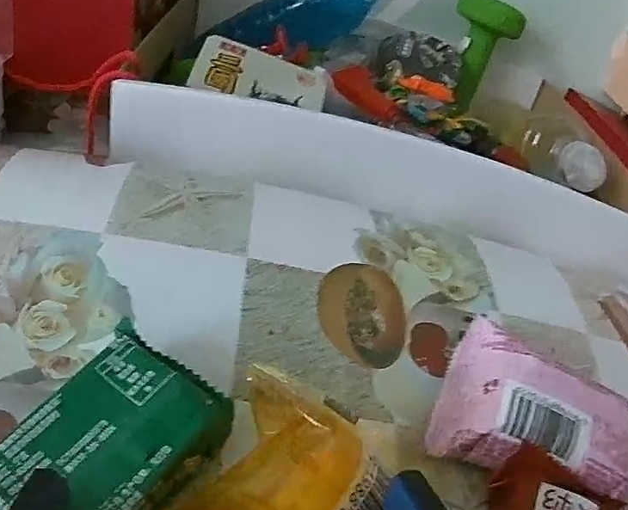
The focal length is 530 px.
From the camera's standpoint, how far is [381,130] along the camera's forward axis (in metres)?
0.29

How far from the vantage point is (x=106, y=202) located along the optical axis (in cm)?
22.3

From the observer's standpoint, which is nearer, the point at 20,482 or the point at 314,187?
the point at 20,482

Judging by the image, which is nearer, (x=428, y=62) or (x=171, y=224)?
(x=171, y=224)

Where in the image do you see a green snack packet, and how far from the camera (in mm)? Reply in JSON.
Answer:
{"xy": [103, 438], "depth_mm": 126}

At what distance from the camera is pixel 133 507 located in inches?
4.44

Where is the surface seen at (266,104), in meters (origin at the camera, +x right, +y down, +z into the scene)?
(-0.024, -0.082, 0.279)

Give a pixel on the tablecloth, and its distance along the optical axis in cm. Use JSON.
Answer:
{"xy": [175, 229], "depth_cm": 22.2}

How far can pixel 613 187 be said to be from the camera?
431mm

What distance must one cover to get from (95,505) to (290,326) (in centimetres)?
10.8

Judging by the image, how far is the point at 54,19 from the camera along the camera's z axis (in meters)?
0.34

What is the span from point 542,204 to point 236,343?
22.4 centimetres

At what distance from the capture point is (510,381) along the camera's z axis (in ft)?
0.57

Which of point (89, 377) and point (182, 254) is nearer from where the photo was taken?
point (89, 377)

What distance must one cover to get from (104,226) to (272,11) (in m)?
0.34

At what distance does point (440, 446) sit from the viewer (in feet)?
0.56

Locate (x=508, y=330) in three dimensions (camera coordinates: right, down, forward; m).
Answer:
(0.094, 0.033, 0.239)

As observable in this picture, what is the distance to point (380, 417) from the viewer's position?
186 millimetres

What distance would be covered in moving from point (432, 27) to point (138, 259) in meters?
0.48
